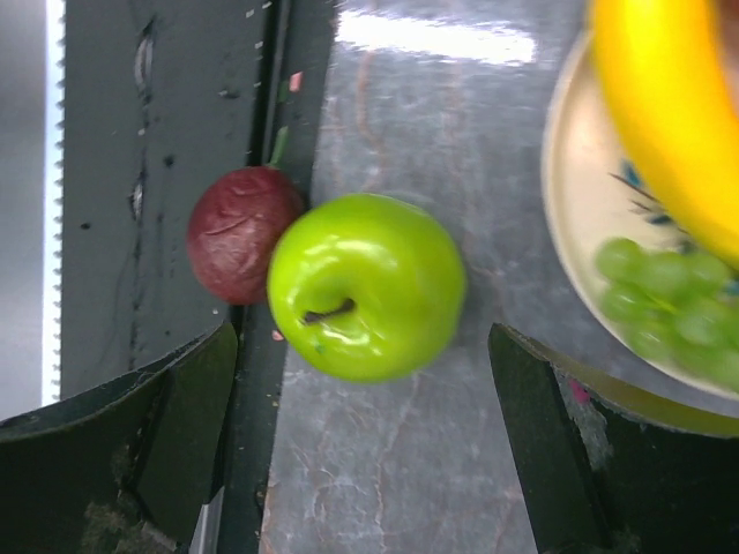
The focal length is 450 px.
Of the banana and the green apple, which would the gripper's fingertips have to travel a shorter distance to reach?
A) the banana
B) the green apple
B
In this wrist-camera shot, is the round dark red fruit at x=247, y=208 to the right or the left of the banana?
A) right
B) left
B
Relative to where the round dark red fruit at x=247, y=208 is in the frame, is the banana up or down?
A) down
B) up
B
